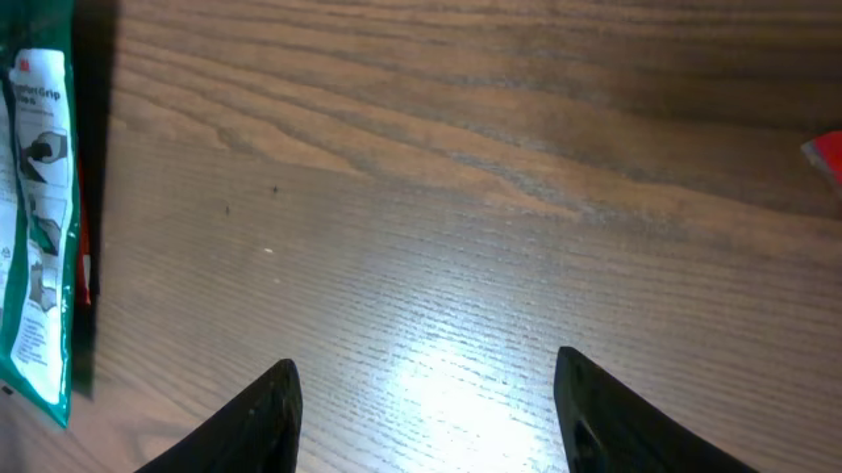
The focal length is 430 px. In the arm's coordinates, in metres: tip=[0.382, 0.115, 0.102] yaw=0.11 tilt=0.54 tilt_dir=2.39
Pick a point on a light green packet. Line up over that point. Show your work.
Light green packet: pixel (40, 179)
Going straight down, the gripper lands at: (504, 303)
Gap right in the picture ≈ -0.309 m
Gap up in the picture ≈ 0.064 m
Picture right, in the arm's axes = (cos(yaw), sin(yaw)) = (cos(0.11), sin(0.11)) = (0.994, 0.110)
Picture up, in the arm's axes = (-sin(yaw), cos(yaw)) = (-0.110, 0.994)
Move = gap right × picture right + gap up × picture up = -0.309 × (0.994, 0.110) + 0.064 × (-0.110, 0.994) = (-0.314, 0.030) m
Target = tip + move = (0.382, 0.115) + (-0.314, 0.030) = (0.068, 0.145) m
Distance to move = √((-0.314)² + 0.030²) = 0.315 m
Already lined up (within 0.02 m)? 0.315 ≥ 0.02, so no
